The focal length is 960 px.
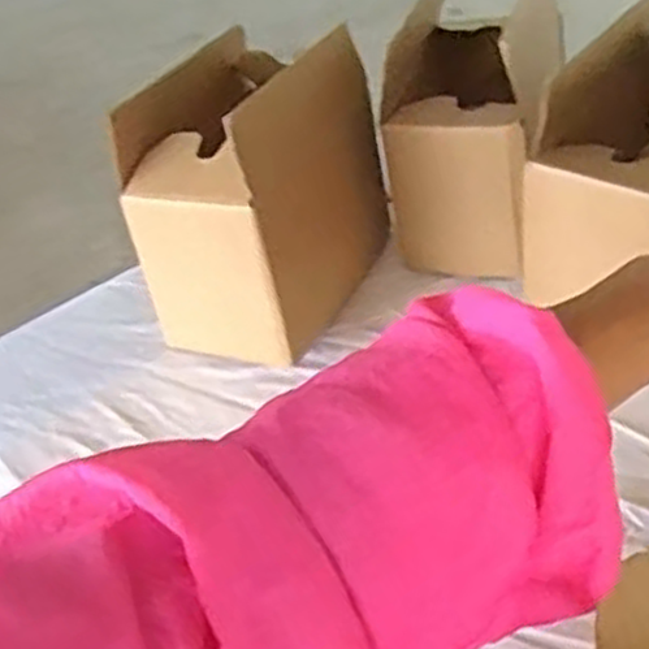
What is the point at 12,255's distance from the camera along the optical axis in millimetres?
2033

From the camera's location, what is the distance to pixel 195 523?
9.70 inches

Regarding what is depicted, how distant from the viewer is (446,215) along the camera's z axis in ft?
2.130

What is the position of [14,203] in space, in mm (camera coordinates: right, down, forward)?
(-673, -264, 2114)

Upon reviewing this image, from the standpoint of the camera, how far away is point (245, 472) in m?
0.263

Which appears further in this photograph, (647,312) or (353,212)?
(353,212)

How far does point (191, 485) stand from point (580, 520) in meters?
0.119

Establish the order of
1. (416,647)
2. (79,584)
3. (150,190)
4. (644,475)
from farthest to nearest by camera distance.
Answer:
1. (150,190)
2. (644,475)
3. (416,647)
4. (79,584)

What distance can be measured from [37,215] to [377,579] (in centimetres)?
197.8

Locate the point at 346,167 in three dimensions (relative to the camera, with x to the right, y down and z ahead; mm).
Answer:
(16, -112, 683)

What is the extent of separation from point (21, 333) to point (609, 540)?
517 millimetres

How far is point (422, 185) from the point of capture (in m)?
0.642

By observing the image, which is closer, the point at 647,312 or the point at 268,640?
the point at 268,640

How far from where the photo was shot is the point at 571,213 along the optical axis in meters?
0.577

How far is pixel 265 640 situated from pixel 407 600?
0.047m

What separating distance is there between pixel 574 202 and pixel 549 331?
0.296 meters

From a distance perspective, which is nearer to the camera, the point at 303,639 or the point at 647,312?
the point at 303,639

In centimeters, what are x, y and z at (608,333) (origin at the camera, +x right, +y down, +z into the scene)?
(10.0, 0.3, 33.6)

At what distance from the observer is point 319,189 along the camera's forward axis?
66.2 centimetres

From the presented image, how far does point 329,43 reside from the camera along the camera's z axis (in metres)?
0.619

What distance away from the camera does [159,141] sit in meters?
0.611

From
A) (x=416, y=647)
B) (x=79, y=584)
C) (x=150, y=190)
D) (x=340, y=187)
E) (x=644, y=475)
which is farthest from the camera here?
(x=340, y=187)

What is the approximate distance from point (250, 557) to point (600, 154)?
1.371 ft
